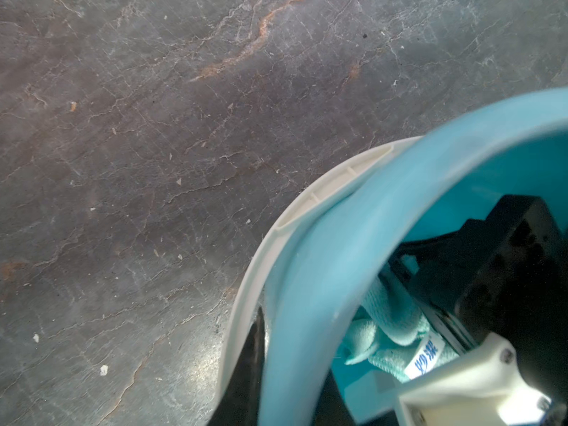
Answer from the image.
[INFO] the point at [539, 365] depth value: 4.2 in
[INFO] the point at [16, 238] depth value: 7.8 in
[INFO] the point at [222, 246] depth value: 9.3 in
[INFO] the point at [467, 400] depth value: 4.7 in
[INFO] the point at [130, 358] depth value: 8.4 in
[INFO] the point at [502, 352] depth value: 4.4 in
